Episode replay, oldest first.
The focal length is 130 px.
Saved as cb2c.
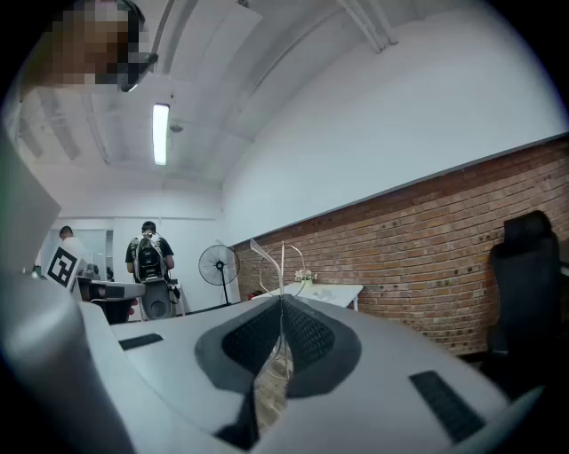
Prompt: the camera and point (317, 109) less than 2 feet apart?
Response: no

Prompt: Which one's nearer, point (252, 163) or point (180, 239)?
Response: point (252, 163)

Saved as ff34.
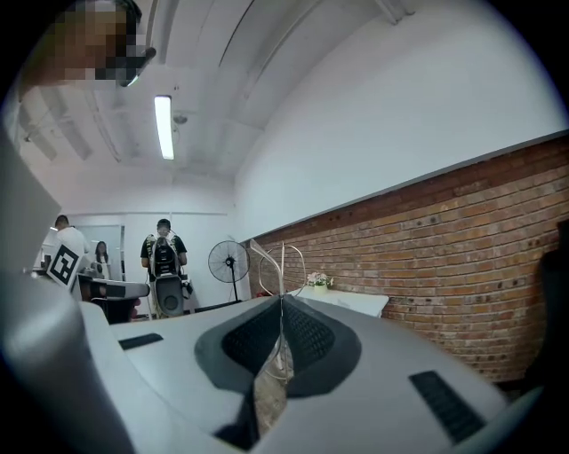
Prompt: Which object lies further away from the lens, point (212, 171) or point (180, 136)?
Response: point (212, 171)

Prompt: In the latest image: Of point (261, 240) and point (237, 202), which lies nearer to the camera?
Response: point (261, 240)

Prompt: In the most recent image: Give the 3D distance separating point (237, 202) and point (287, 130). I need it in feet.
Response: about 6.3 feet

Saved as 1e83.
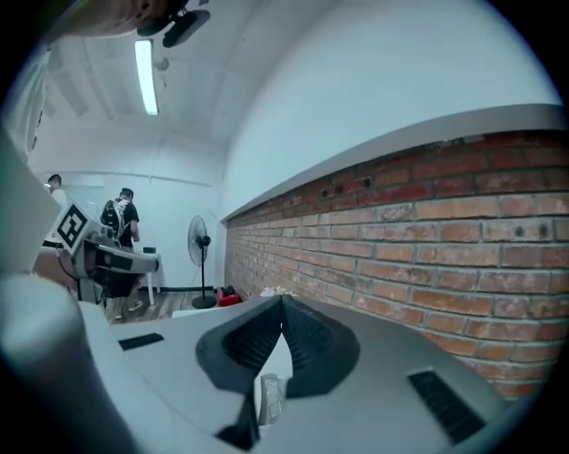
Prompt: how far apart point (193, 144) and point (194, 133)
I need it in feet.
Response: about 0.8 feet

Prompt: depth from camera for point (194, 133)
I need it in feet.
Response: about 6.7 feet

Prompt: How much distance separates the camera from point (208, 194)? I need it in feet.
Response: about 7.6 feet

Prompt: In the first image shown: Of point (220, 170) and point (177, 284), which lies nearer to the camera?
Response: point (177, 284)

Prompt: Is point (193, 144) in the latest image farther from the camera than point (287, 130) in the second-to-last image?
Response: yes

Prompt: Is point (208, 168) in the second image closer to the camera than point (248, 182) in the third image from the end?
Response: no

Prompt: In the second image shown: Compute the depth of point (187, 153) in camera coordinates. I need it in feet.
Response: about 6.8 feet

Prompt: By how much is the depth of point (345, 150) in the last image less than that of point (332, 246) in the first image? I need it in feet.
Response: 2.8 feet

